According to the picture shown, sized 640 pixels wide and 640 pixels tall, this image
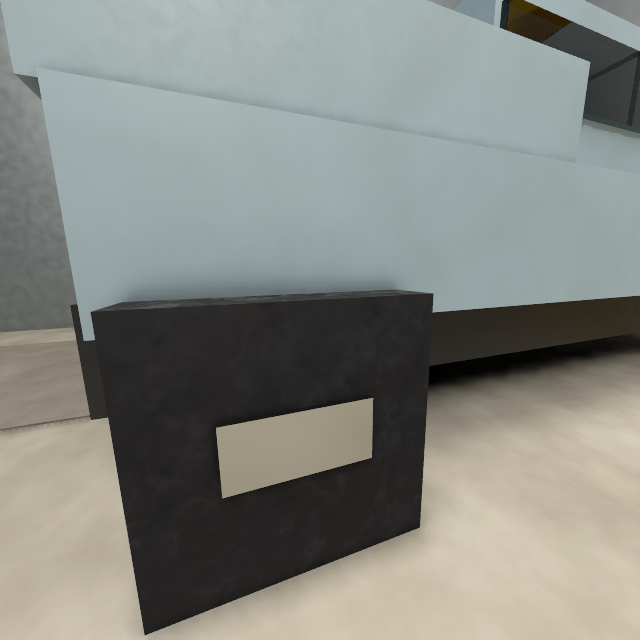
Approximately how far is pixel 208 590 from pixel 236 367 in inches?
12.68

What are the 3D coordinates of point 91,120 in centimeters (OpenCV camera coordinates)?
(-27.9, -24.3, 33.5)

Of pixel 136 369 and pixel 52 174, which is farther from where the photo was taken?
pixel 52 174

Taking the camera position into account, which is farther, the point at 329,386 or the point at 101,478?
the point at 101,478

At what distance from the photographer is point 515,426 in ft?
2.692

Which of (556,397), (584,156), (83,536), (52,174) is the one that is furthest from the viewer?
(52,174)

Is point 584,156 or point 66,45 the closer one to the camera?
point 66,45

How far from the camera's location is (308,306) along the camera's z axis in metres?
0.363

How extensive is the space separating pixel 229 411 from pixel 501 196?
65.6cm

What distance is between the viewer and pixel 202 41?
376 millimetres

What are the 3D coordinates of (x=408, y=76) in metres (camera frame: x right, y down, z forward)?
(0.155, -0.427, 0.482)

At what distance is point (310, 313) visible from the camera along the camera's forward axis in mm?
366

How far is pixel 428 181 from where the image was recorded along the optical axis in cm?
50.7

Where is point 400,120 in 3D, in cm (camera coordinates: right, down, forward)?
(14.4, -35.6, 49.0)

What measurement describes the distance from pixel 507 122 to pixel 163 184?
67.1 centimetres

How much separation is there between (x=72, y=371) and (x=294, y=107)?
5.106 ft

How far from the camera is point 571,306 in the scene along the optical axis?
0.868 meters

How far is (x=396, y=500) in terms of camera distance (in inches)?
18.68

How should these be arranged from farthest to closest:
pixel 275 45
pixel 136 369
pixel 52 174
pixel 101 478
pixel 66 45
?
pixel 52 174 > pixel 101 478 > pixel 275 45 > pixel 66 45 > pixel 136 369

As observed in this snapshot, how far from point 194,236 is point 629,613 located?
0.797 metres

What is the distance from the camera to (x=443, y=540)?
481mm

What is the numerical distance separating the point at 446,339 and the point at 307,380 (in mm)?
484

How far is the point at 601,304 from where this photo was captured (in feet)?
3.019
